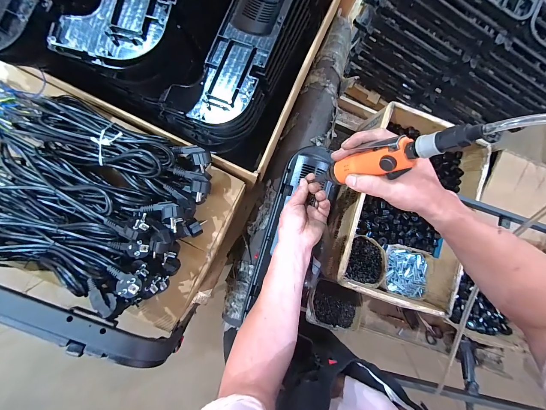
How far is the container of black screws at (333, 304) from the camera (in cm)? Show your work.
Edge pixels: (307, 297), (361, 315)
Real span parallel to the image plane ≈ 17.5 cm
Apparent span = √((361 − 307)² + (315 − 297)²) = 57 px
Focal length ≈ 240 px
Distance = focal length × real span ÷ apparent span = 240 × 17.5 ÷ 57 = 73.7 cm
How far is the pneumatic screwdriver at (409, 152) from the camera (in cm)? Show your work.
Edge pixels: (328, 167), (491, 132)
Real span parallel to the image plane ≈ 21.8 cm
Apparent span = √((491 − 328)² + (167 − 132)²) = 167 px
Distance = focal length × real span ÷ apparent span = 240 × 21.8 ÷ 167 = 31.3 cm
